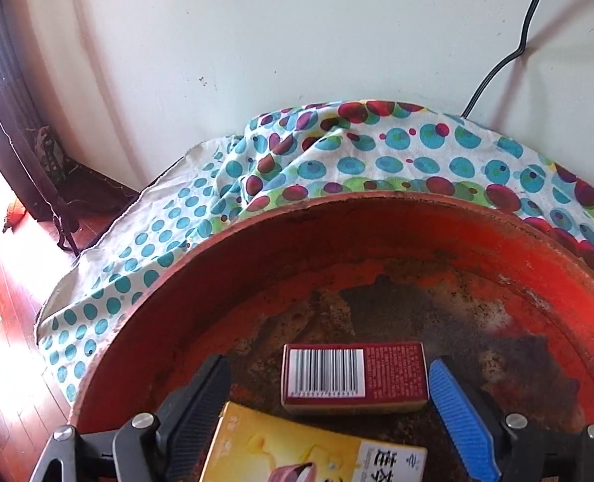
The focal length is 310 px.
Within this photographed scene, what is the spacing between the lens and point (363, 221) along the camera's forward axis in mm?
182

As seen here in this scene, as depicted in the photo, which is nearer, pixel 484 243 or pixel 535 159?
pixel 484 243

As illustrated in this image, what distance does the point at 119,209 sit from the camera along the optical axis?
46.52 inches

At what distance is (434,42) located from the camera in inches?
10.02

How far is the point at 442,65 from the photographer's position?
10.55 inches

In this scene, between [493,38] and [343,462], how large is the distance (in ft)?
1.180

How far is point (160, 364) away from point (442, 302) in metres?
0.170

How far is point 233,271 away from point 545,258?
0.190m

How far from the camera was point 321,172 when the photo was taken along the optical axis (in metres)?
0.256

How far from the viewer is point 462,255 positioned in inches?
6.99

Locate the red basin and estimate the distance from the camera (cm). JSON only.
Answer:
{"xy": [510, 248], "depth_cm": 15.8}

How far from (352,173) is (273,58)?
0.264 meters

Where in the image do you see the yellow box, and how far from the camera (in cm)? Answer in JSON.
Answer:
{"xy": [310, 480], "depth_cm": 8.9}

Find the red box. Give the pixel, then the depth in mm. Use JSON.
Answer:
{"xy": [353, 378], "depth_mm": 116}

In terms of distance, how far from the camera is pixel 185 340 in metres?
0.164

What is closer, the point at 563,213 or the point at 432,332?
the point at 432,332

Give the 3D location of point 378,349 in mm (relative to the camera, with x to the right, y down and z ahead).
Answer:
(35, 47, 123)

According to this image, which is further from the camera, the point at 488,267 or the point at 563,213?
the point at 563,213

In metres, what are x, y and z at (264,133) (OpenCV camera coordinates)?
(-0.041, -0.130, 0.354)

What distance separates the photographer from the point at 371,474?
0.088 metres
